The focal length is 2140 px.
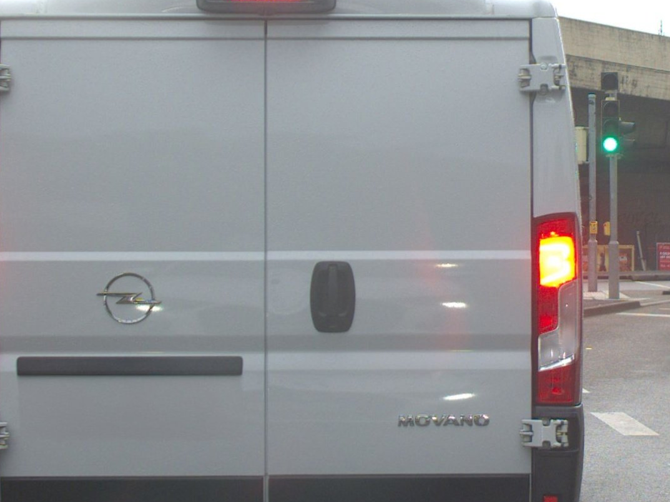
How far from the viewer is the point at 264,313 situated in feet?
22.0

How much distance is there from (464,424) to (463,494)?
21cm

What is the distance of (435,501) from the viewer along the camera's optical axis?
6687mm

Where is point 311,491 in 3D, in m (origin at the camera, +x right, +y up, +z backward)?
(-0.07, -0.74, -6.67)

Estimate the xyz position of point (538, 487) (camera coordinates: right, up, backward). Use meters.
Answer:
(0.64, -0.73, -6.68)

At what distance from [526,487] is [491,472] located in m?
0.12

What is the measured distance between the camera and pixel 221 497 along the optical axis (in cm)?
667

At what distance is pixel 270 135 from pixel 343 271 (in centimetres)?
48

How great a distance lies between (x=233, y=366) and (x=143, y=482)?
1.48 feet

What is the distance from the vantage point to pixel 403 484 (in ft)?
22.0

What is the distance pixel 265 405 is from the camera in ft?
22.1

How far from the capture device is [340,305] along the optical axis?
667cm

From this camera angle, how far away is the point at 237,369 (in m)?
6.72

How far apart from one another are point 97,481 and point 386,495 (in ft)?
2.96

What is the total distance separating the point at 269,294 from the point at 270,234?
189 millimetres

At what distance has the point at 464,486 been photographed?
670cm

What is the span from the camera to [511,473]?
6.63 metres

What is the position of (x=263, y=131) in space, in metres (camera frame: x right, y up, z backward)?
(-0.22, 0.37, -6.72)
